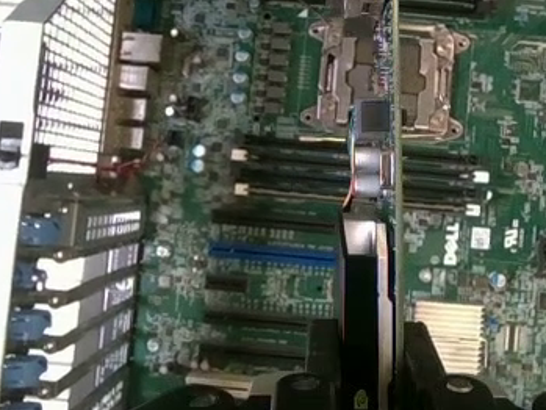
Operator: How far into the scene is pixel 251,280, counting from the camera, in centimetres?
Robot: That's 39.2 centimetres.
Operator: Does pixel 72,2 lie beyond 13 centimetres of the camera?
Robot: Yes.
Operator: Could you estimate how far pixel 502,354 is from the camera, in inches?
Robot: Close to 15.0 inches.
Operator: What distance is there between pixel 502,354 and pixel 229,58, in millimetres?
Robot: roughly 252 millimetres
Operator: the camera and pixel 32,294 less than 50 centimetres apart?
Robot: Yes.
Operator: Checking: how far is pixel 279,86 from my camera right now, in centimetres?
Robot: Maybe 38.6 centimetres.
